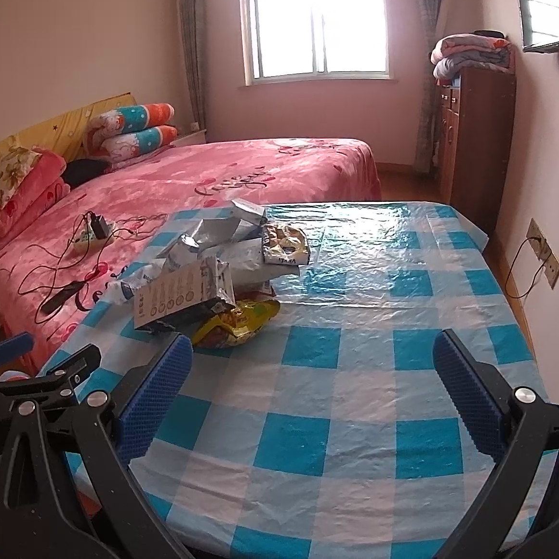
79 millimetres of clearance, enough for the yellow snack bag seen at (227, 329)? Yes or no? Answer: Yes
